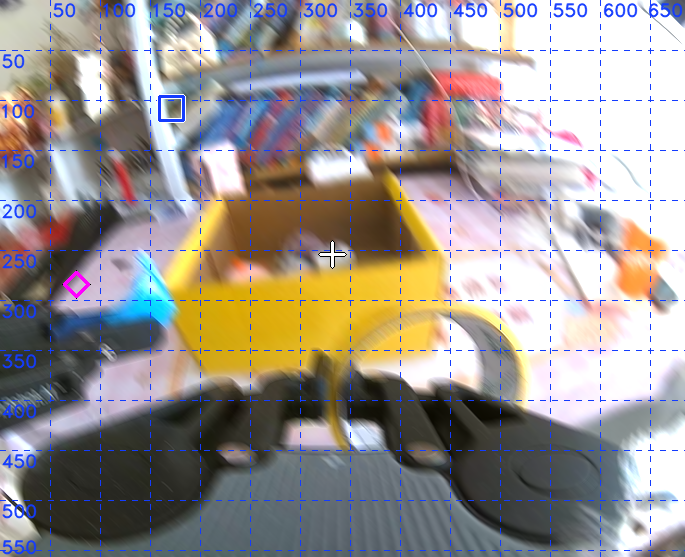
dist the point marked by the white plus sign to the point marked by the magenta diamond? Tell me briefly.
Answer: About 21.7 inches.
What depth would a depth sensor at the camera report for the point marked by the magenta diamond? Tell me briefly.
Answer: About 20.2 inches from the camera.
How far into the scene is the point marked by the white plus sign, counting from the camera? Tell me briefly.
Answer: Roughly 14.9 inches.
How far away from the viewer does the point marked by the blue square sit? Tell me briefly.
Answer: Its depth is about 26.4 inches.
